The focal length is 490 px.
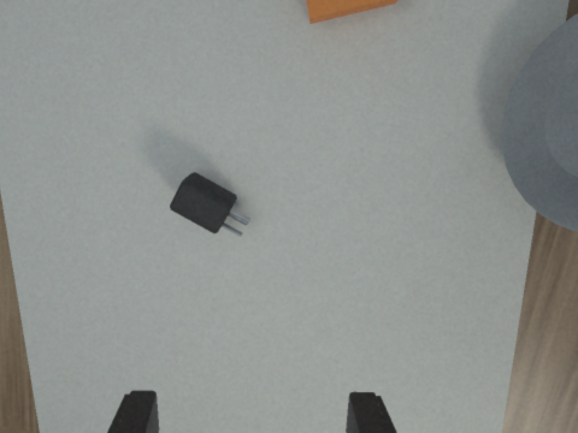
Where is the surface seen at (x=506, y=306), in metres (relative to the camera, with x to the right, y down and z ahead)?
(0.163, 0.068, 0.383)

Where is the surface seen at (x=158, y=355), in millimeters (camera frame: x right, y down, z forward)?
(-112, 119, 414)

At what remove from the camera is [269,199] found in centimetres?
37.0

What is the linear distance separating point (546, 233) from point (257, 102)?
228 mm

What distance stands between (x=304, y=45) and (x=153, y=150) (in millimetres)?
134

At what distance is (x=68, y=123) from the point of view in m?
0.362

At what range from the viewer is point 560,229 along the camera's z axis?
0.366 metres

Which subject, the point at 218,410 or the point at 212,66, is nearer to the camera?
the point at 212,66

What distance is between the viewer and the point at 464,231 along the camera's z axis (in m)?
0.369

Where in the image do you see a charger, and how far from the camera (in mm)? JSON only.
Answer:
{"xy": [206, 203], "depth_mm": 338}

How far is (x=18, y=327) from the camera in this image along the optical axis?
41.7 cm

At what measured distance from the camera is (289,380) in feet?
1.356

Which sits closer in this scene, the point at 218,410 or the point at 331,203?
the point at 331,203

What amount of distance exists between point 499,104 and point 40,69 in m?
0.326

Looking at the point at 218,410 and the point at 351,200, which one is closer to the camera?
the point at 351,200

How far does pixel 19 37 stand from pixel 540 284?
42.3 cm

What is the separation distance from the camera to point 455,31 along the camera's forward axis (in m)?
0.331

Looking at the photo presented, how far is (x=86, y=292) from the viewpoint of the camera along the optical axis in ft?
1.317
